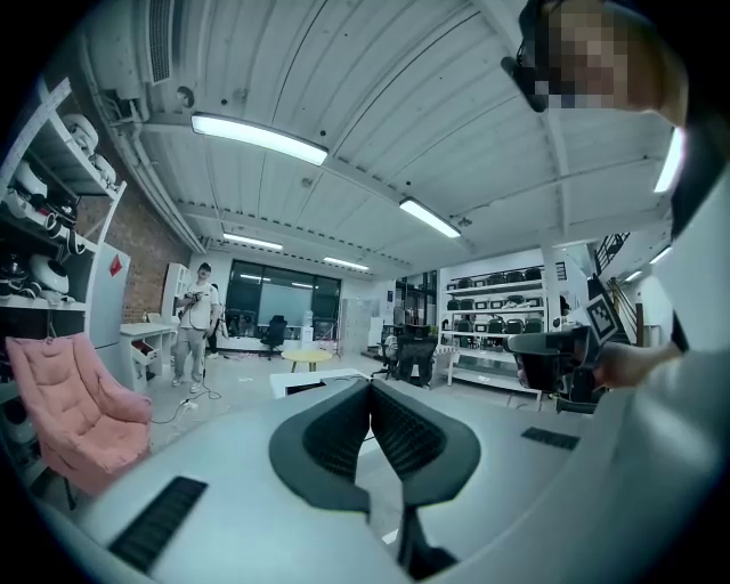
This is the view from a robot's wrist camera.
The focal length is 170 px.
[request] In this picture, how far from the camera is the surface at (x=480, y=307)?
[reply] approx. 9.6 feet
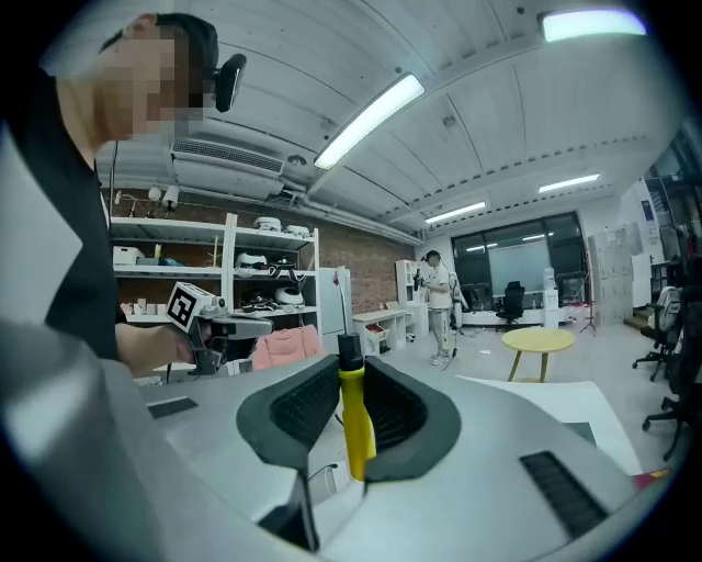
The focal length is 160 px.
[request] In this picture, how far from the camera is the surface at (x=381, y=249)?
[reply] approx. 13.3 feet
